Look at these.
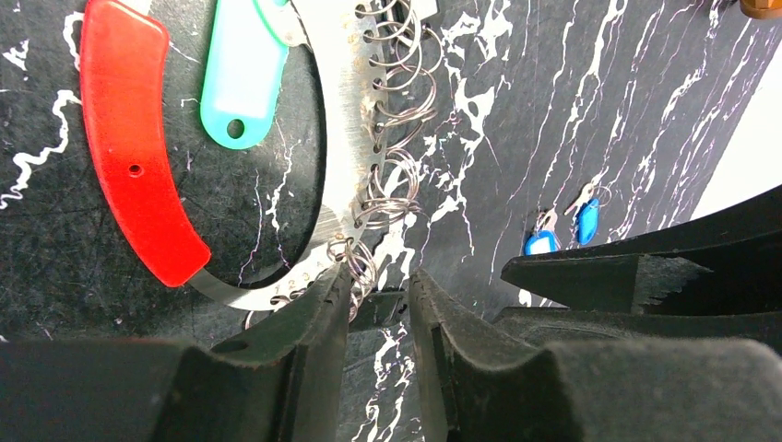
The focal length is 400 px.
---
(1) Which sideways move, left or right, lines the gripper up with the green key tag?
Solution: left
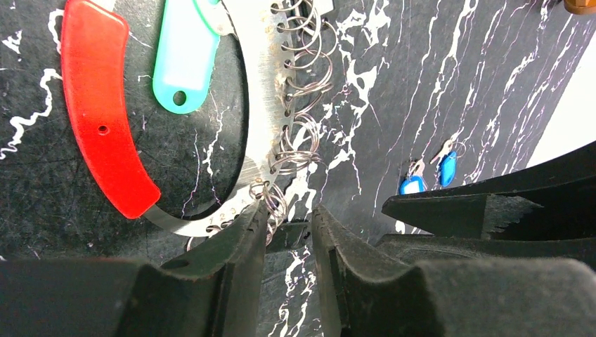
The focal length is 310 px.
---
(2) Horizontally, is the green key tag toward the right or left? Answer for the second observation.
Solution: left
